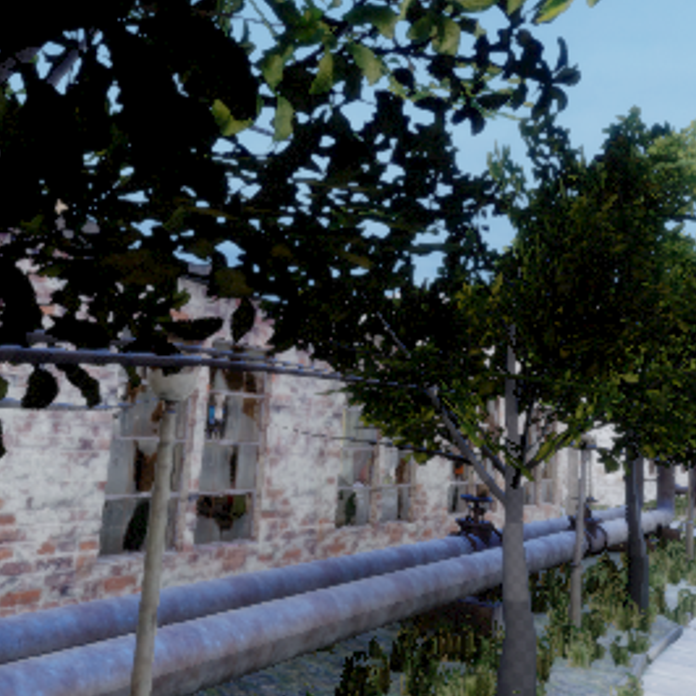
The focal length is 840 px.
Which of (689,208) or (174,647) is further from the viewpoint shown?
(689,208)

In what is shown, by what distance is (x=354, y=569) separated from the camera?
470 inches

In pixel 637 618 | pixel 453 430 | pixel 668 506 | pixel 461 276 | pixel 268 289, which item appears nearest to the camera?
pixel 268 289

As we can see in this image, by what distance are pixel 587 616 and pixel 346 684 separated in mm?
6310

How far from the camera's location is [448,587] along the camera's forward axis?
12074 mm

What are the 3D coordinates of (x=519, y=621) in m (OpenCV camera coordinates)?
(1.96, 3.20, 10.46)

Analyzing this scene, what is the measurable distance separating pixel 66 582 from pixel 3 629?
11.7 ft

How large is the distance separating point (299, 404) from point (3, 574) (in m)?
6.54

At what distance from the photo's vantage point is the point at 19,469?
31.0 feet

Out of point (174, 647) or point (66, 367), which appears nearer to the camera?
point (66, 367)

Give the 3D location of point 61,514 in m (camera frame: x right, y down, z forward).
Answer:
(-3.52, 2.01, 10.05)

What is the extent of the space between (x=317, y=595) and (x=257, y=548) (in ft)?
15.5

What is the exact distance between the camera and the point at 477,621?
1387 cm

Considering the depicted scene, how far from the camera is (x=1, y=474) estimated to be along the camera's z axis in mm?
9222

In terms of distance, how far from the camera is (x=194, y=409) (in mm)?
12337

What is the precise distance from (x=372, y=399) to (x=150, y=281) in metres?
9.59

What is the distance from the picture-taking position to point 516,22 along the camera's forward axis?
3767mm

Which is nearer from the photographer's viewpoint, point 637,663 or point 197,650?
point 197,650

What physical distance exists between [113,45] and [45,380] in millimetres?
2021

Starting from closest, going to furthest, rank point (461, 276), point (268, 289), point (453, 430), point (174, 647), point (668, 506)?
point (268, 289), point (174, 647), point (453, 430), point (461, 276), point (668, 506)

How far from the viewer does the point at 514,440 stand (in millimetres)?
10782

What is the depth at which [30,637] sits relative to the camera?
6.85 m

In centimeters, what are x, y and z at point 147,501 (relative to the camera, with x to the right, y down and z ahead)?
(-323, 241, 1325)
